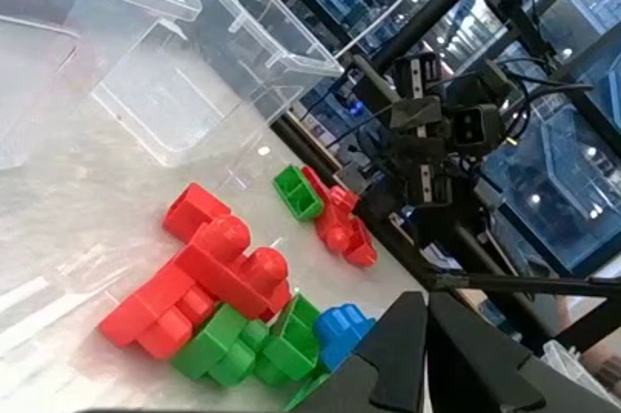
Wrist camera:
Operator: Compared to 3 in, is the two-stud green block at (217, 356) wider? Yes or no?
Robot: no
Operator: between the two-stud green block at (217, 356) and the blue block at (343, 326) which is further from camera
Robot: the blue block
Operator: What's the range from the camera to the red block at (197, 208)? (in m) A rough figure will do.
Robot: roughly 0.36 m
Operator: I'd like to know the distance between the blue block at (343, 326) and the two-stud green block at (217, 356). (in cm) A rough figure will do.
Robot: roughly 10 cm
